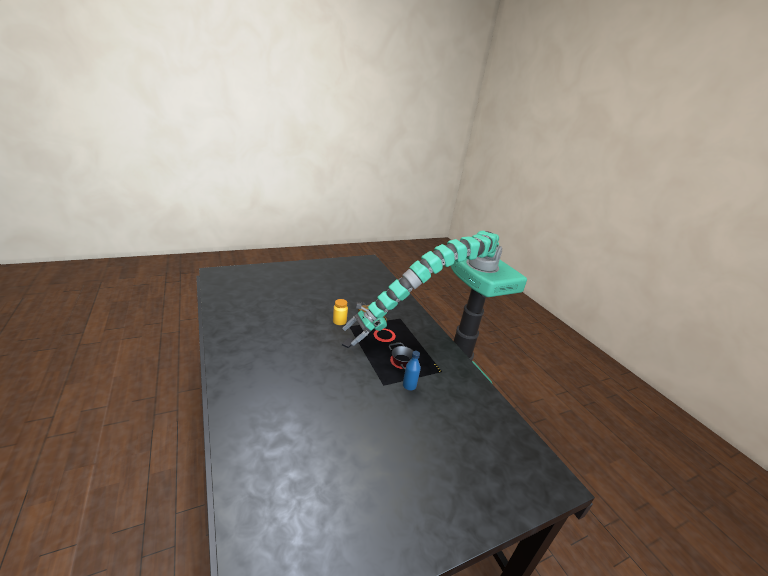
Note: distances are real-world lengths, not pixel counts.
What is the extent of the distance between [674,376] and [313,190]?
3.901 meters

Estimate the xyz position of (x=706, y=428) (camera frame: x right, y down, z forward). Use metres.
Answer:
(2.402, 1.046, 2.795)

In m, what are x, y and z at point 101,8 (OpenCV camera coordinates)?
(-2.233, -2.209, 2.966)

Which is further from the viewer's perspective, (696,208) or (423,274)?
(696,208)

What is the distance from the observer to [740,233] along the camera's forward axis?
2513mm

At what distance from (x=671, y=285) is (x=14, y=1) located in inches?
212.26

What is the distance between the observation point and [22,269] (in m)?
3.500

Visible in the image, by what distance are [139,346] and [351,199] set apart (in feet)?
9.155

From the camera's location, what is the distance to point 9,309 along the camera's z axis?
2993 mm

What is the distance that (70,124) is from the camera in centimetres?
323.5

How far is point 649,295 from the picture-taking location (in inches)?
121.30

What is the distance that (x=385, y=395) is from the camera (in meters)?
1.538

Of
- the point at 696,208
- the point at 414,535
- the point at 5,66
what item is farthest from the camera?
the point at 5,66

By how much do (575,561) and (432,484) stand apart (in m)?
1.262

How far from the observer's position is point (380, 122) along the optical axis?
4322 mm

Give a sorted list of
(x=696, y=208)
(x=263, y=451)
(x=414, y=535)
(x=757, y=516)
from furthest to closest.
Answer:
(x=696, y=208), (x=757, y=516), (x=263, y=451), (x=414, y=535)

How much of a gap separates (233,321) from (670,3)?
3711 mm

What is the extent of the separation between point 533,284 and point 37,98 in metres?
4.880

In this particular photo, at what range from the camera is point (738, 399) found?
2.618m

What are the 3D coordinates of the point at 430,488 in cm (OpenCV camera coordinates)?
(15.0, 64.7, 121.2)

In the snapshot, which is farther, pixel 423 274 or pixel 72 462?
pixel 72 462

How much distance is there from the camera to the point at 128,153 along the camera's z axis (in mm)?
3503
